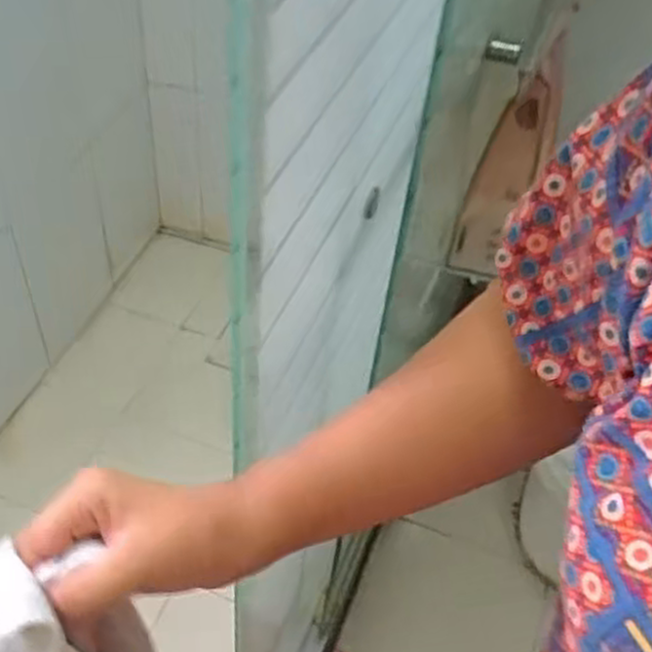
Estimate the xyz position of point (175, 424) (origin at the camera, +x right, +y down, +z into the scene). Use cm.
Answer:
(-35.4, 23.1, 172.2)

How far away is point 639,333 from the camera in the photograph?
11.54 inches

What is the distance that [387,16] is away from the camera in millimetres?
475

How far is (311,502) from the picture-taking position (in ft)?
1.249

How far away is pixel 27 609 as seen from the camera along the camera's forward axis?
1.013ft

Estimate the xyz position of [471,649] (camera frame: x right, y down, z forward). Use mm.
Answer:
(231, 555, 1355)

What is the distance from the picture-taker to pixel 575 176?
0.364 meters

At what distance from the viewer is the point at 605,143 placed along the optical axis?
0.352 meters

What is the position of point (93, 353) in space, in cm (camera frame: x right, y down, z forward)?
(-57.6, 6.9, 179.3)

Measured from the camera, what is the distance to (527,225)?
390 millimetres

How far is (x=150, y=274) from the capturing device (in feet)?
6.523

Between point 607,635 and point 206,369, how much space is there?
1.554 metres

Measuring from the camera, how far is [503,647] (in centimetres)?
137.1
